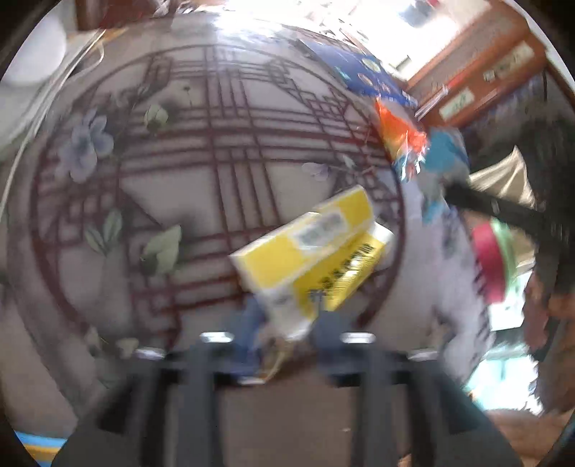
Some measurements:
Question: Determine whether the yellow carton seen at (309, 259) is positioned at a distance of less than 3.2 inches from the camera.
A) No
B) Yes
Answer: A

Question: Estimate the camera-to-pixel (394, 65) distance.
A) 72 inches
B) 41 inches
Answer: A

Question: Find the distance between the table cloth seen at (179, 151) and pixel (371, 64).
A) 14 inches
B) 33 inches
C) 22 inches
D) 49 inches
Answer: C

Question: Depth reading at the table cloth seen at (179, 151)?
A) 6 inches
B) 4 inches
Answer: A

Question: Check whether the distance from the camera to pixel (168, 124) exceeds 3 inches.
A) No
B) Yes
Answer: B

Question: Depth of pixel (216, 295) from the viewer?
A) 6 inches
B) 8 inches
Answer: A

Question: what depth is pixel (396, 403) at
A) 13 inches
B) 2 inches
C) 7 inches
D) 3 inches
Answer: C

